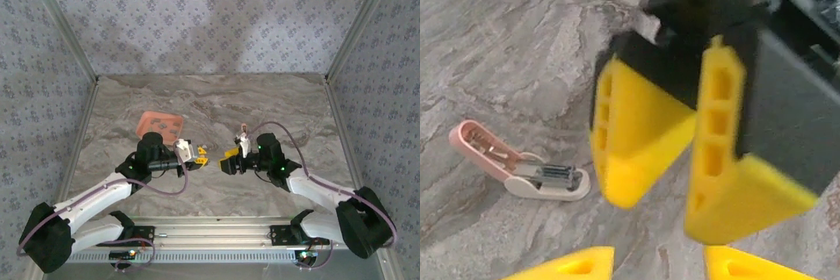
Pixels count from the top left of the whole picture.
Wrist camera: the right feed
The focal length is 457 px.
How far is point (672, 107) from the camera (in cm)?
21.5
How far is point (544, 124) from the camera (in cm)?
43.1
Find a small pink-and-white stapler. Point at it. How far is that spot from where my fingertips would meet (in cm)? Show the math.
Where the fingertips would meet: at (658, 272), depth ≈ 9.3 cm
Small pink-and-white stapler: at (519, 168), depth ≈ 36.7 cm
Forward = object depth - fingertip depth = 36.7 - 9.3 = 27.4 cm
Right of the fingertips ≈ -10.8 cm
Down from the fingertips ≈ 1.9 cm
Straight-line distance = √(forward² + right² + down²) = √(27.4² + (-10.8)² + 1.9²) = 29.5 cm
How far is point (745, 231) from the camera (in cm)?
14.6
